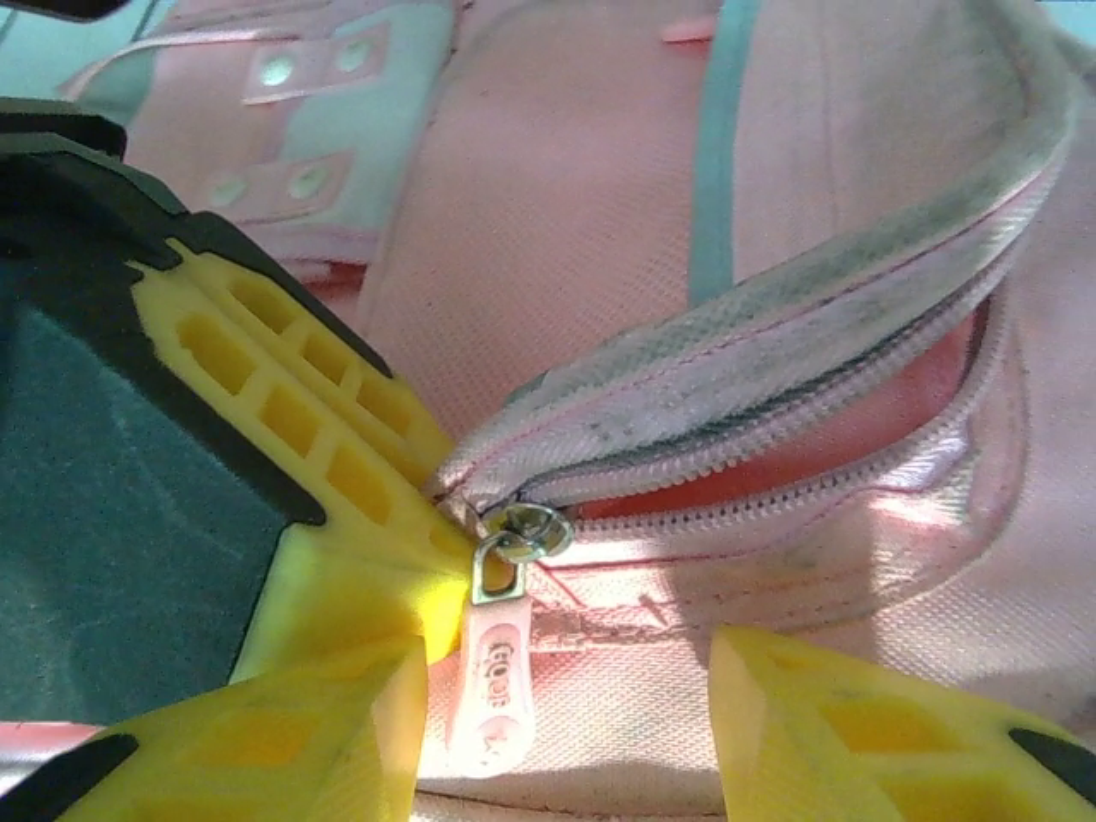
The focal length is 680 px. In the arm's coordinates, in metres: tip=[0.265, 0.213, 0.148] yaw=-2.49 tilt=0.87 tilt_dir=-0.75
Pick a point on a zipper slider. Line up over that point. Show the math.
Zipper slider: pixel (492, 723)
Going straight down, the gripper lands at: (573, 669)
Error right in the image ~ -0.009 m
Error up in the image ~ -0.007 m
Image right, in the arm's axes = (cos(yaw), sin(yaw)) = (cos(-2.49), sin(-2.49)) = (-0.795, -0.606)
Image up, in the arm's axes = (-sin(yaw), cos(yaw)) = (0.606, -0.795)
Move = error right * image right + error up * image up = -0.009 * (-0.795, -0.606) + (-0.007) * (0.606, -0.795) = (0.003, 0.011) m
Target = tip + move = (0.265, 0.213) + (0.003, 0.011) = (0.268, 0.224) m
Length of the move = sqrt(0.003**2 + 0.011**2) = 0.011 m
Already lined up (within 0.02 m)? 0.011 < 0.02, so yes
